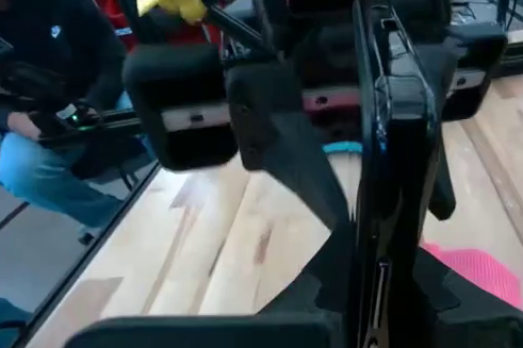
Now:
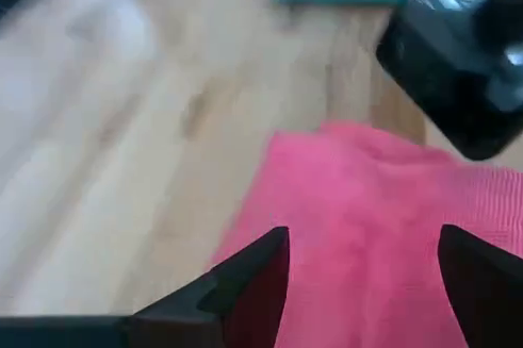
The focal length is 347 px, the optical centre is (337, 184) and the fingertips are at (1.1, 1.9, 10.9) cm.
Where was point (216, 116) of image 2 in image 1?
[277, 246]
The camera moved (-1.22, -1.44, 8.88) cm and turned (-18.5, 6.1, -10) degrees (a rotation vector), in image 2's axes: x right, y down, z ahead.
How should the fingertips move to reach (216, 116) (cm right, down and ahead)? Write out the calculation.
Same point in image 1: (277, 246)
Lens distortion: small
Corrected for the turn = (277, 246) rotated by (18.5, -6.1, 10) degrees = (238, 119)
Disparity in x = 238 - 216 = 22 px
Pixels from centre = 238 - 337 = -99 px
Depth = (focal length · move right - pixels from centre · move ahead) / disparity = (347 · (-1.22) - (-99) · 8.88) / 22 = (-423.34 - (-879.12)) / 22 = 455.78 / 22 = 20.7 cm
Right of the camera = (x - centre x) · depth / focal length = (216 - 337) · 20.7 / 347 = -7.2 cm
Down from the camera = (y - centre y) · depth / focal length = (116 - 184) · 20.7 / 347 = -4.1 cm
From the fingertips = (right, down, depth) - fingertips = (-7.2, -4.1, 20.7) - (1.1, 1.9, 10.9) = (-8.3, -6.0, 9.8) cm
Would the fingertips close on that exact spot? no
